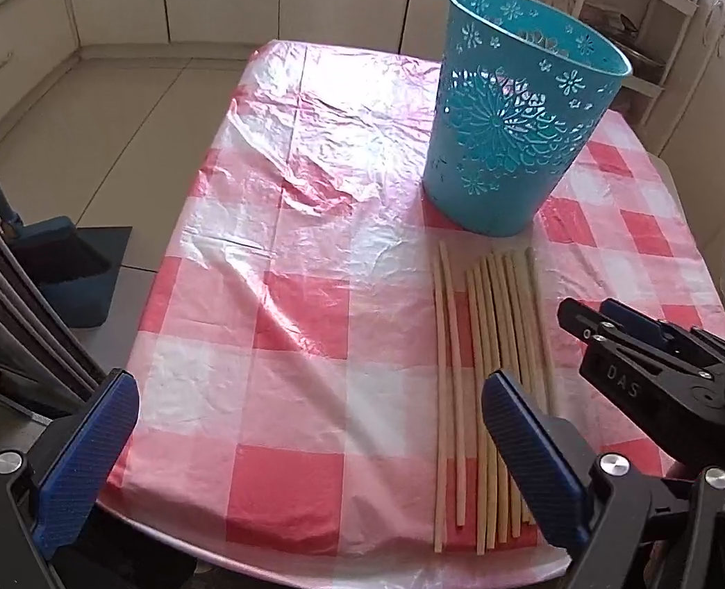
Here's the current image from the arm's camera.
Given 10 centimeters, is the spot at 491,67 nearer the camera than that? No.
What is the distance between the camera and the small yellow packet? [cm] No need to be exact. No small yellow packet in view.
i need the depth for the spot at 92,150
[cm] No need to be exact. 90
